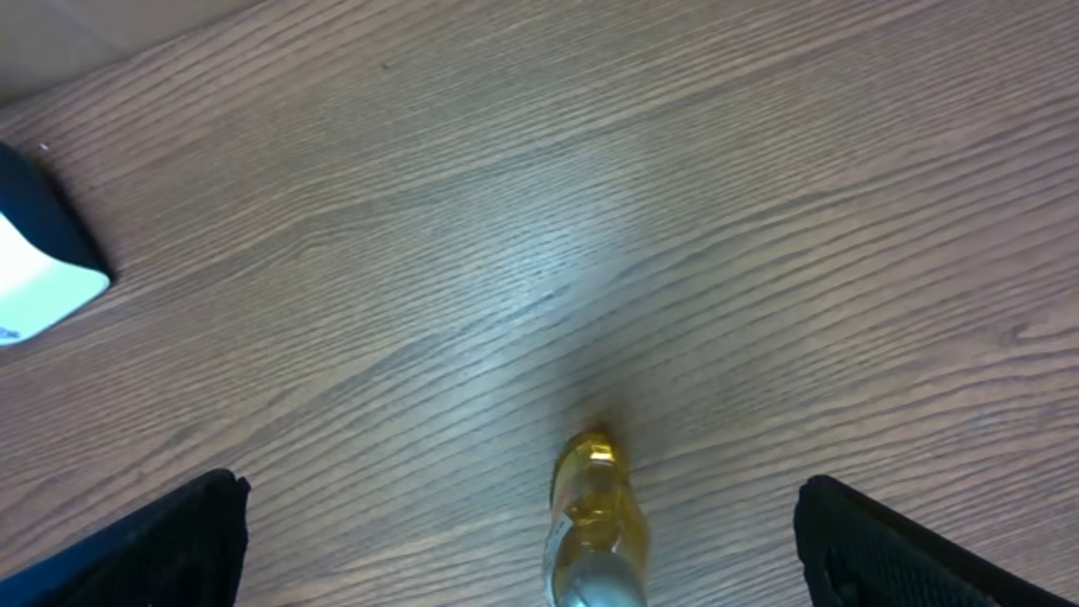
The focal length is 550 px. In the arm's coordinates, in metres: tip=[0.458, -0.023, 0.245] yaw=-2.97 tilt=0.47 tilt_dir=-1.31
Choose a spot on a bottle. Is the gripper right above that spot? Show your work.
Bottle: at (597, 538)
Where the gripper would land: (554, 373)
Offset right in the picture ≈ 0.018 m
Offset up in the picture ≈ -0.048 m
Picture right, in the arm's axes = (cos(yaw), sin(yaw)) = (cos(-2.97), sin(-2.97)) = (-0.985, -0.171)
Picture up, in the arm's axes = (-sin(yaw), cos(yaw)) = (0.171, -0.985)
Move = offset right × picture right + offset up × picture up = 0.018 × (-0.985, -0.171) + (-0.048) × (0.171, -0.985) = (-0.026, 0.044) m
New position = tip + move = (0.458, -0.023) + (-0.026, 0.044) = (0.432, 0.021) m
Distance to move = √((-0.026)² + 0.044²) = 0.051 m
Lined up (within 0.02 m)? 0.051 ≥ 0.02, so no
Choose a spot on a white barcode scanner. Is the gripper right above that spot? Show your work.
White barcode scanner: at (54, 277)
Where the gripper would land: (554, 373)
Offset right in the picture ≈ -0.304 m
Offset up in the picture ≈ 0.057 m
Picture right, in the arm's axes = (cos(yaw), sin(yaw)) = (cos(-2.97), sin(-2.97)) = (-0.985, -0.171)
Picture up, in the arm's axes = (-sin(yaw), cos(yaw)) = (0.171, -0.985)
Move = offset right × picture right + offset up × picture up = -0.304 × (-0.985, -0.171) + 0.057 × (0.171, -0.985) = (0.309, -0.004) m
New position = tip + move = (0.458, -0.023) + (0.309, -0.004) = (0.767, -0.027) m
Distance to move = √(0.309² + (-0.004)²) = 0.309 m
Lined up (within 0.02 m)? 0.309 ≥ 0.02, so no
